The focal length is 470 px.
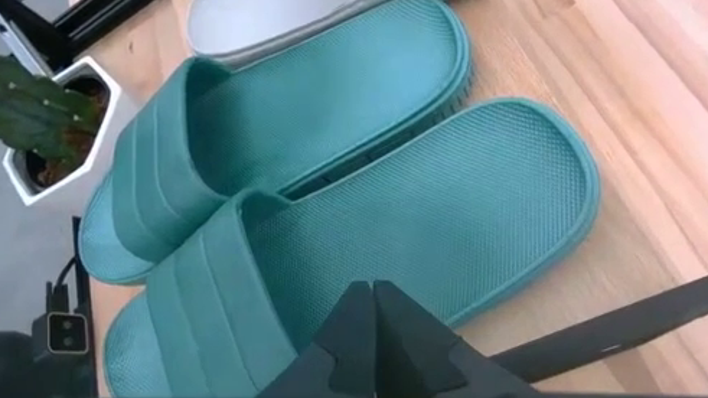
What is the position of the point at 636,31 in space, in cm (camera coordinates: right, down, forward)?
(22.1, -13.2, 38.4)

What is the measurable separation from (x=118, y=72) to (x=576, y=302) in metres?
0.628

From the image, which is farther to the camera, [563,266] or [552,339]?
[563,266]

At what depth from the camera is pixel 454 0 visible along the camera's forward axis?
27.9 cm

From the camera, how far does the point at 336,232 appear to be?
0.742ft

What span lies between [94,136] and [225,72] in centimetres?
18.7

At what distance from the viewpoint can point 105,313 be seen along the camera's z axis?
495 mm

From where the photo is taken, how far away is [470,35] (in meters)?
0.269

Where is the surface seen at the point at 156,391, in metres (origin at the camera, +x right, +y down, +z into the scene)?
(-0.104, 0.101, 0.237)

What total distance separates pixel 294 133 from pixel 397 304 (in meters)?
0.180

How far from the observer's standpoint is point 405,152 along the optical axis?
22.6 cm

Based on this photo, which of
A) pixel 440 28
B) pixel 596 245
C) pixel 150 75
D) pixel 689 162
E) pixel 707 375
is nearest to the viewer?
pixel 596 245

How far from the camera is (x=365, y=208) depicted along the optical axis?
225mm

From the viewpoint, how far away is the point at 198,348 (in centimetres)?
20.2

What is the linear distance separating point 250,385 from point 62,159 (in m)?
0.321

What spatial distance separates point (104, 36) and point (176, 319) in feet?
1.992

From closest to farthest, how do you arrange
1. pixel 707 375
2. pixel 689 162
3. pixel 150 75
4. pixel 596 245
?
pixel 596 245 → pixel 707 375 → pixel 689 162 → pixel 150 75

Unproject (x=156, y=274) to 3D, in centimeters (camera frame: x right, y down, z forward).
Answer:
(-9.9, 3.8, 22.7)

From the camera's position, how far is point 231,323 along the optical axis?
0.193 metres

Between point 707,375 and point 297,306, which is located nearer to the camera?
point 297,306

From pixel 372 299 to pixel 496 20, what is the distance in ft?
0.729

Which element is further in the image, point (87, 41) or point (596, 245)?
point (87, 41)

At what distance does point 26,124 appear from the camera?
0.365 metres
